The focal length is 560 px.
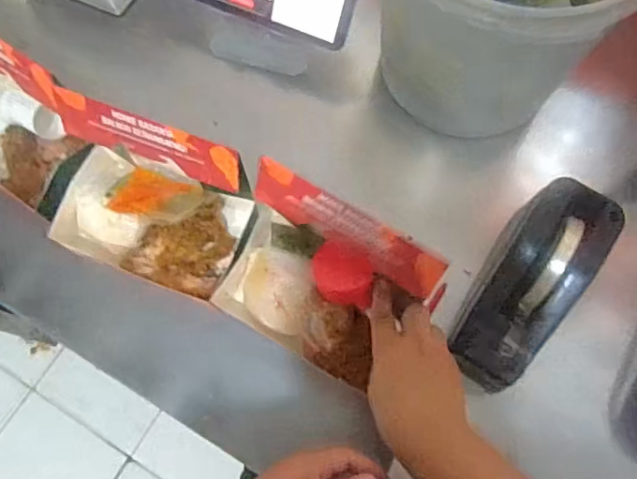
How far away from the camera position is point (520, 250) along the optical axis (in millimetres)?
521

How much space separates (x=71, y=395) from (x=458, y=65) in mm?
1256

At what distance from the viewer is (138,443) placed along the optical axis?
4.404ft

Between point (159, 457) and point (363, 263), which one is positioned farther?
point (159, 457)

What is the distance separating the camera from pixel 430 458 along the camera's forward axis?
40.7 cm

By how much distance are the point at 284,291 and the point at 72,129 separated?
0.808 ft

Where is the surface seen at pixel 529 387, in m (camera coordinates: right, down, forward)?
(0.423, 0.296, 1.121)

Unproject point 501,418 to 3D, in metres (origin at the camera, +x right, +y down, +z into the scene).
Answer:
(0.371, 0.362, 1.135)

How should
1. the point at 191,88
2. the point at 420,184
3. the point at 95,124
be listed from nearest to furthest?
the point at 95,124
the point at 191,88
the point at 420,184

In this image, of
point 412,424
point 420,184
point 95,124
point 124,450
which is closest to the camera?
point 412,424

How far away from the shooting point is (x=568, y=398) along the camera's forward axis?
1.069 metres

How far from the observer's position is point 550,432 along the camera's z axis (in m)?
1.089

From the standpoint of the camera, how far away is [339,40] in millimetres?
612

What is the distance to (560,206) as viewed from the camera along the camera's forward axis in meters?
0.511

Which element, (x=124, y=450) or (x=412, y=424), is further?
(x=124, y=450)

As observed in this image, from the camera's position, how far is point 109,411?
4.536 ft

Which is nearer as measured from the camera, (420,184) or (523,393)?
(420,184)

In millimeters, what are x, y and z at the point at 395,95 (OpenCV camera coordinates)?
(88, -165, 642)

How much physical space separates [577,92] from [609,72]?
76 millimetres

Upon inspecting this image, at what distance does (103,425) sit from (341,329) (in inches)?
41.75

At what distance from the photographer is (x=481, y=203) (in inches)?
32.43

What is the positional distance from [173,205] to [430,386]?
303 millimetres

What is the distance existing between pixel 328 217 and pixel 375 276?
80 millimetres
